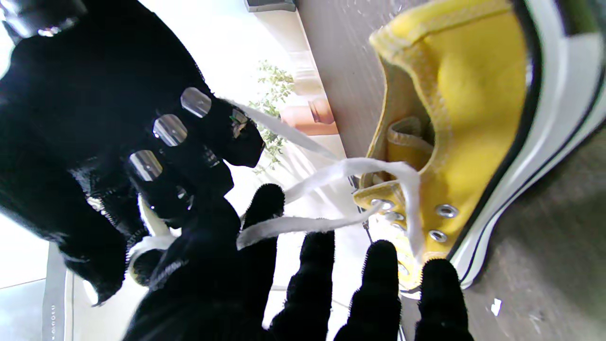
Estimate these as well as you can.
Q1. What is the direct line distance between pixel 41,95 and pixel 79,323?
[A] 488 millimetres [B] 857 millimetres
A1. A

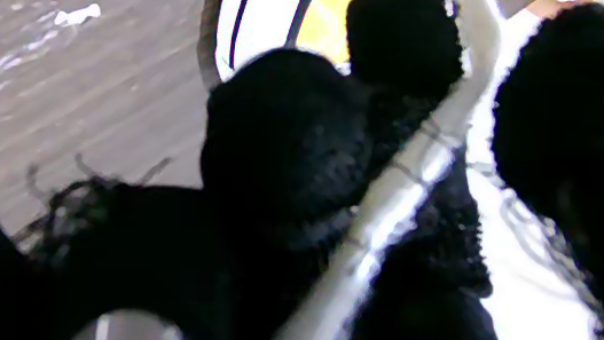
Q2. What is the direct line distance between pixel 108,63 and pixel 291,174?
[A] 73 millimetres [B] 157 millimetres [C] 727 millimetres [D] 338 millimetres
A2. B

